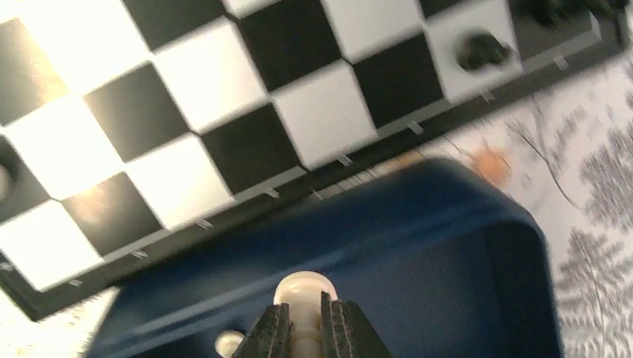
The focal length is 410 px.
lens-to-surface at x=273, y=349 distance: 0.07 metres
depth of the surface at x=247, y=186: 0.17 metres
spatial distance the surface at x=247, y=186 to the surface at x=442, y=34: 0.10 metres
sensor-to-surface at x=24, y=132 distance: 0.15 metres
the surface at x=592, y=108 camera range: 0.19 metres
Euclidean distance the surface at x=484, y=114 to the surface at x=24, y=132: 0.18 metres
